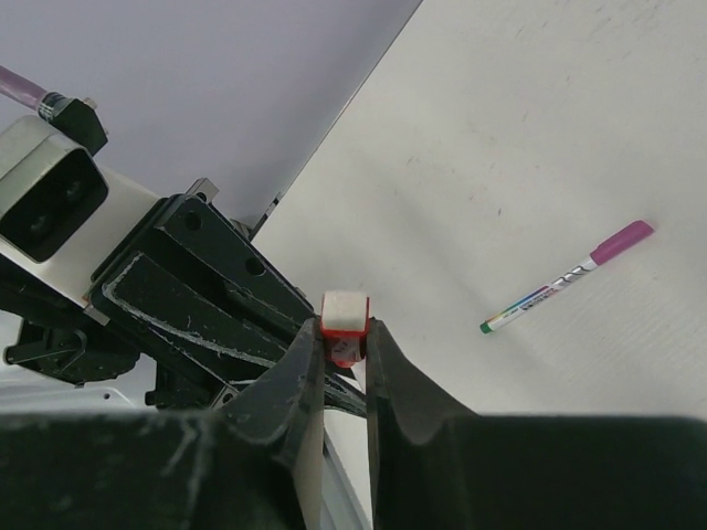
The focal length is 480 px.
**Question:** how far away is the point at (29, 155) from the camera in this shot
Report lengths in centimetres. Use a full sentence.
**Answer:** The distance from the camera to the point at (29, 155) is 16.3 cm.

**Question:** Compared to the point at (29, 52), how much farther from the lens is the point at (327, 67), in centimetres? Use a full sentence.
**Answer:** Behind the point at (29, 52), at a greater camera distance, sits the point at (327, 67), by 15.7 cm.

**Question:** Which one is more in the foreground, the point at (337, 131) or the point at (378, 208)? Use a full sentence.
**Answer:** Measured from the camera, the closer of the point at (337, 131) and the point at (378, 208) is the point at (378, 208).

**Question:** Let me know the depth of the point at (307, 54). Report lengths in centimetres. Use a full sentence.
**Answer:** In this image, the depth of the point at (307, 54) is roughly 64.3 cm.

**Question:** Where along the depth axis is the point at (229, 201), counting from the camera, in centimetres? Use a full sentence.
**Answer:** The depth of the point at (229, 201) is 73.1 cm.

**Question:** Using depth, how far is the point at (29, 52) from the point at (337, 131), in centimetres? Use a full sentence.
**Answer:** A straight line from the point at (29, 52) to the point at (337, 131) would be 34.9 cm long.

